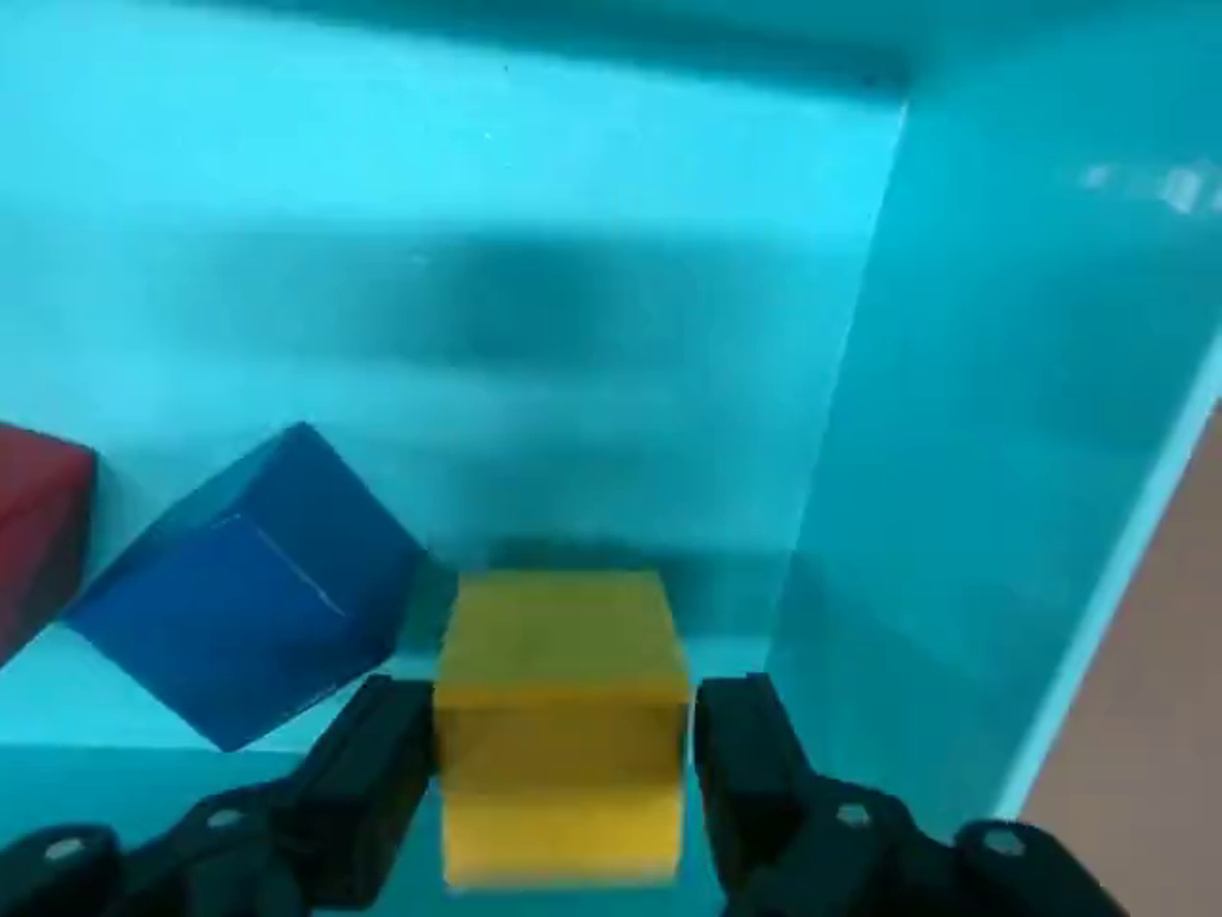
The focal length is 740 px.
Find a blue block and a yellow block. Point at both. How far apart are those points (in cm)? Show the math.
Blue block: at (247, 583), depth ≈ 15.4 cm
Yellow block: at (562, 688), depth ≈ 13.6 cm
Offset in the image plane ≈ 7.0 cm
Depth offset = 15.4 - 13.6 = 1.8 cm
Total distance = √(offset in the image plane² + depth offset²) = √(7.0² + 1.8²) = 7.2 cm
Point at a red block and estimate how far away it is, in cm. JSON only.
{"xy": [39, 526], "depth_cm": 17.2}
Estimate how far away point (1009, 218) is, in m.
0.139
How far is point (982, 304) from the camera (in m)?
0.145
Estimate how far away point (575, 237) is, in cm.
17.9
